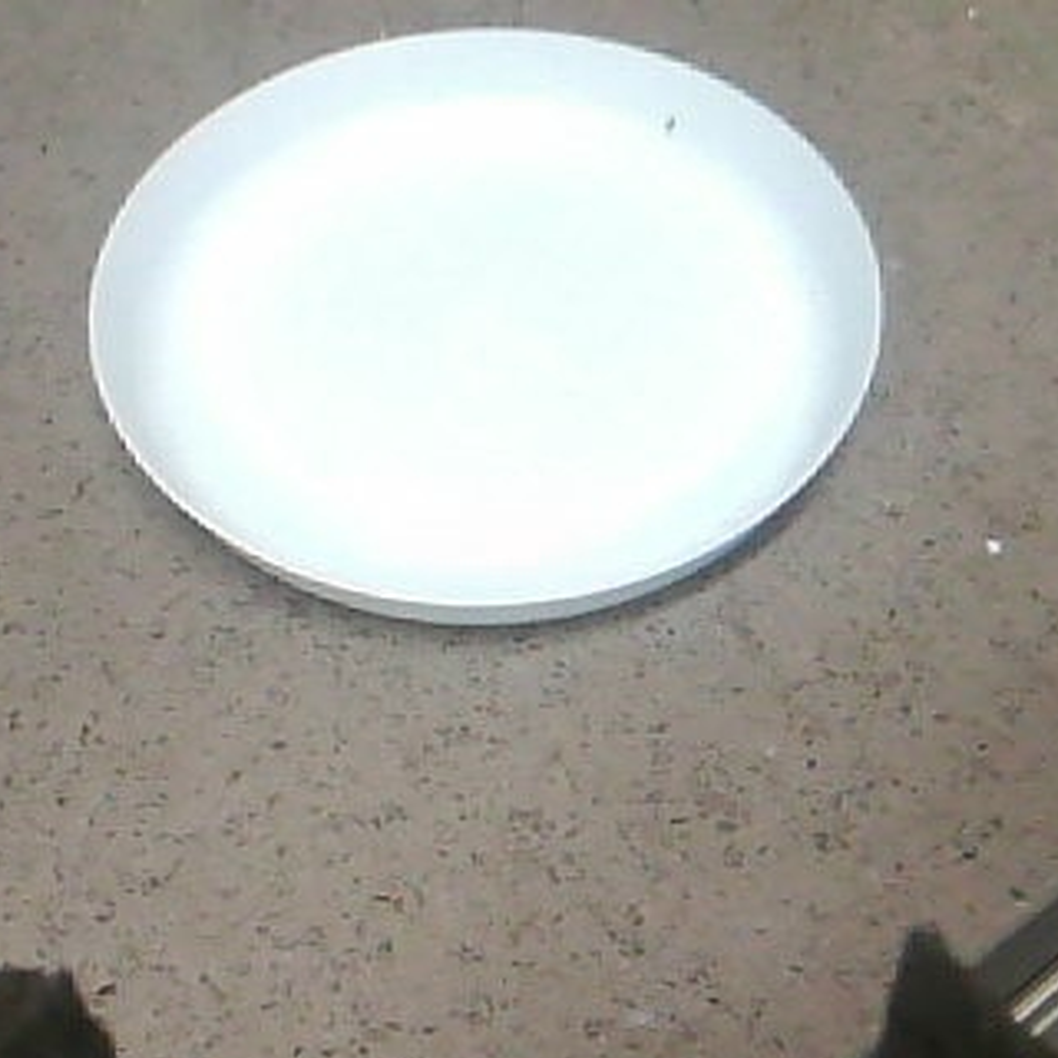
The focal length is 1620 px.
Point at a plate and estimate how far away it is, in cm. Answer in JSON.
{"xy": [481, 322], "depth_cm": 39.5}
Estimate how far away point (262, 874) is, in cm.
32.3
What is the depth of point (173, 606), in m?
0.358
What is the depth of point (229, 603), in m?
0.358
